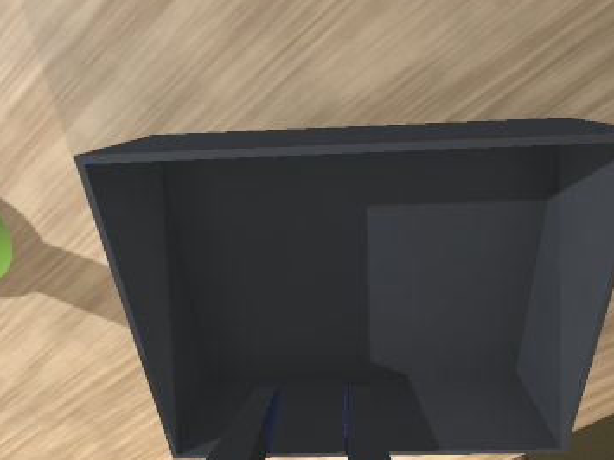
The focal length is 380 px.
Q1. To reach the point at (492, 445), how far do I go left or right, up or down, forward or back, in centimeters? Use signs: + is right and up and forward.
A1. [+11.0, -12.1, +13.5]

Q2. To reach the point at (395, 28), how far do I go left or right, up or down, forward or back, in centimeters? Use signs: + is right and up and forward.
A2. [+3.7, +14.8, +15.3]

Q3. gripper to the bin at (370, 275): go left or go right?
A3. right

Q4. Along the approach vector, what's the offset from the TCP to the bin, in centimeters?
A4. 18.6

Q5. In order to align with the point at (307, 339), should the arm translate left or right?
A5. left

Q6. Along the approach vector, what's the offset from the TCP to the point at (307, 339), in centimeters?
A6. 19.9

